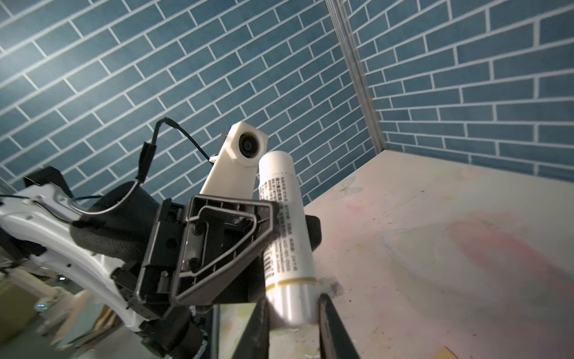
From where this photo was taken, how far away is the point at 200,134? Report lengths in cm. 63.8 centimetres.
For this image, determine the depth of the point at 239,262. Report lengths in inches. 4.2 inches.
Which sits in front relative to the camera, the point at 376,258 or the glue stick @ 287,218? The glue stick @ 287,218.
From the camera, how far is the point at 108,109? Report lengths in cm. 56.5 centimetres.
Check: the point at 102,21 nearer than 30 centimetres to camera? Nope.
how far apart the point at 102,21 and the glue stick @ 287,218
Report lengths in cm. 72.1 centimetres.
